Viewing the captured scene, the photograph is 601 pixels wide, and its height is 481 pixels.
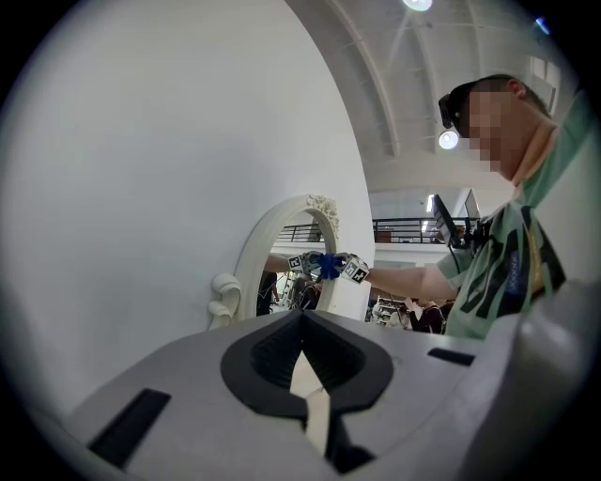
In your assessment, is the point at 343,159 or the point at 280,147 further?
the point at 343,159

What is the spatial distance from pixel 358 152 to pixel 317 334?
1791 millimetres

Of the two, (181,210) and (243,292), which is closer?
(181,210)

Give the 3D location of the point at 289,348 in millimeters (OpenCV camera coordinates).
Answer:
(-8, 78, 88)

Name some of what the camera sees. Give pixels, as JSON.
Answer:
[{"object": "dark balcony railing", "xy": [399, 225]}]

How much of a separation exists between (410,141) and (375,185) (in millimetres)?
2202

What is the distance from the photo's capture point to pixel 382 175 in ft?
15.99

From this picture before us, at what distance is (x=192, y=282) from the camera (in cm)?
24.7

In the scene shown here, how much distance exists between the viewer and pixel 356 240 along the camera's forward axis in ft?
3.73

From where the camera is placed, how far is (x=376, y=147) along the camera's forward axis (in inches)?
166.95

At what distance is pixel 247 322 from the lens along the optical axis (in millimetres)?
82

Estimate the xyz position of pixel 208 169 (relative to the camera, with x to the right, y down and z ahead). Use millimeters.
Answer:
(-205, -158, 265)

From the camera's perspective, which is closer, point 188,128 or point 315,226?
point 188,128

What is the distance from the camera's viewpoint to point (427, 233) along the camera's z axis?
363.2cm

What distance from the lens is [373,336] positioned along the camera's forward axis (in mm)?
66

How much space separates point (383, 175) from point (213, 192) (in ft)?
20.48

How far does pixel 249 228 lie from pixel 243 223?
0.02m

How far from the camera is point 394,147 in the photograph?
393.3 cm
